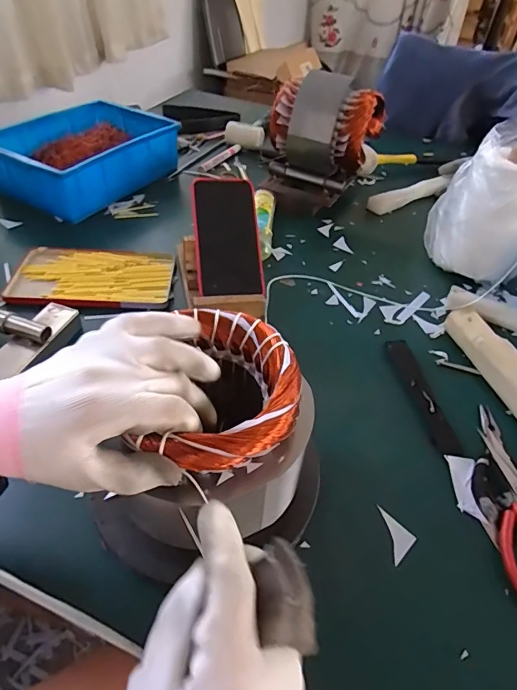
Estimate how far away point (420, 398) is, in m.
0.463
